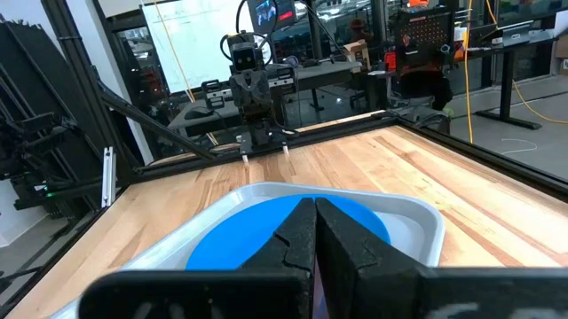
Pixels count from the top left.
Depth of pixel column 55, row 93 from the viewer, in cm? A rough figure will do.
From the lens, pixel column 55, row 93 is about 244 centimetres away.

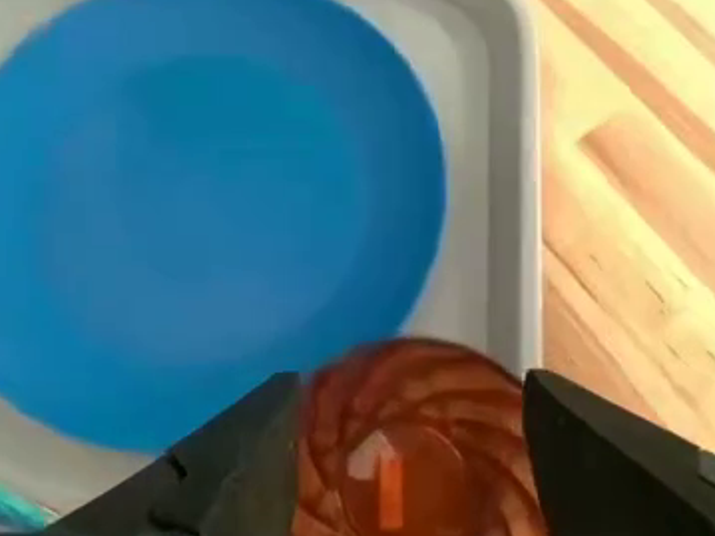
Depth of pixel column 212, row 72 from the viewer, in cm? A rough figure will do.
From the lens, pixel column 212, row 72 is about 34 centimetres away.

